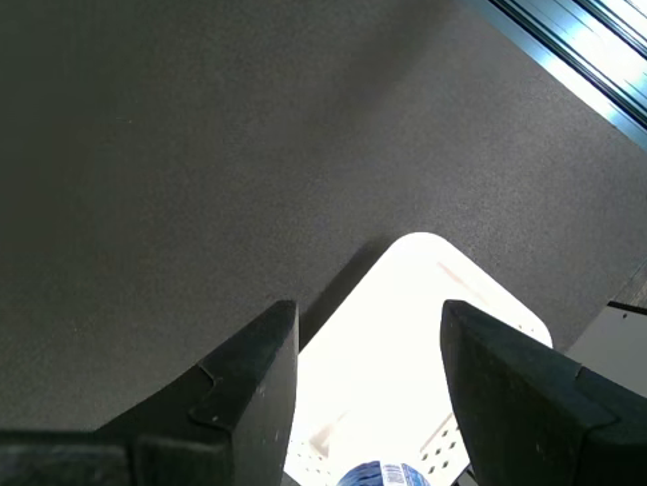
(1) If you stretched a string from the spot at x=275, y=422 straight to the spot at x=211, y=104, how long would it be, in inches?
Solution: about 14.4 in
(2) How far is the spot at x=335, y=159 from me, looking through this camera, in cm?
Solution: about 40.9 cm
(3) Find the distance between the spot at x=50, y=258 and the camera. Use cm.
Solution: about 41.2 cm
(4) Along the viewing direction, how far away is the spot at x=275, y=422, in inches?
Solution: about 3.1 in
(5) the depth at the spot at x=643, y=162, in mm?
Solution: about 405 mm
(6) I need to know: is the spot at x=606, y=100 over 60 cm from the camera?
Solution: no
